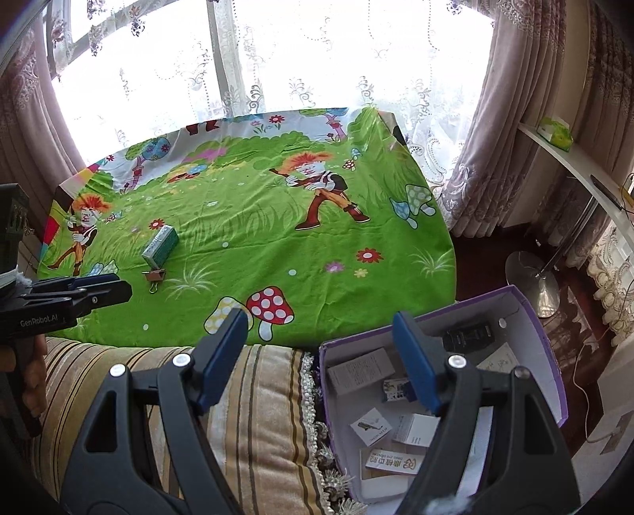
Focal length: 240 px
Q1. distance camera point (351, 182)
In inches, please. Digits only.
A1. 18.2

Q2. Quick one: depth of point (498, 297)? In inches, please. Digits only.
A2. 11.2

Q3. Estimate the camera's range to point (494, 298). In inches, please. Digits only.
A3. 11.2

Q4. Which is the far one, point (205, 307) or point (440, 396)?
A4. point (205, 307)

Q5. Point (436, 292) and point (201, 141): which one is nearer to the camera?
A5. point (436, 292)

